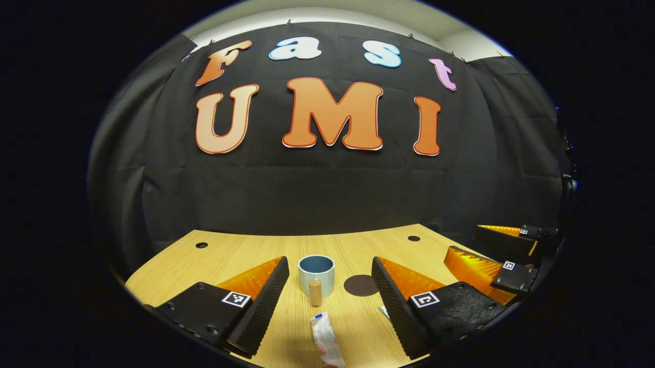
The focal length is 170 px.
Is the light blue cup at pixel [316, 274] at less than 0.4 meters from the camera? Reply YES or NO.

YES

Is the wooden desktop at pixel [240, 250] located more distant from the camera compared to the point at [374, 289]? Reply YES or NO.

YES

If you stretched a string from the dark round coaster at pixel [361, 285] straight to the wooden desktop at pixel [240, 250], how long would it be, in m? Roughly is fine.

approx. 0.41 meters

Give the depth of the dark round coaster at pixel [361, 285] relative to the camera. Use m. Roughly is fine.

approx. 0.34 meters

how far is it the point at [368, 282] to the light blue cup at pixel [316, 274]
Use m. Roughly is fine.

approx. 0.18 meters

